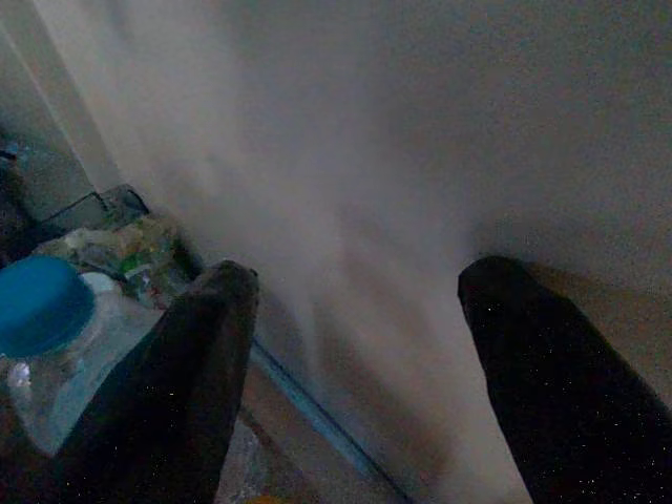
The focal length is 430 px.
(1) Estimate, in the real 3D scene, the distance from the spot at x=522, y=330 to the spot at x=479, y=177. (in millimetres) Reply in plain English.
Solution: The spot at x=522, y=330 and the spot at x=479, y=177 are 33 millimetres apart.
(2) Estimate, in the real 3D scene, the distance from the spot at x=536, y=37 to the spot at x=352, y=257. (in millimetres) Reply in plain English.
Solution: The spot at x=536, y=37 and the spot at x=352, y=257 are 99 millimetres apart.
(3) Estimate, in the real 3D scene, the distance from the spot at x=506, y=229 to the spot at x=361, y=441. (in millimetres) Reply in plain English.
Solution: The spot at x=506, y=229 and the spot at x=361, y=441 are 246 millimetres apart.
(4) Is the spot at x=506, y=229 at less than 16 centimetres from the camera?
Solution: Yep
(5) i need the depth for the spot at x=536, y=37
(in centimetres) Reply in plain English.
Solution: The distance between the lens and the spot at x=536, y=37 is 6.5 centimetres.
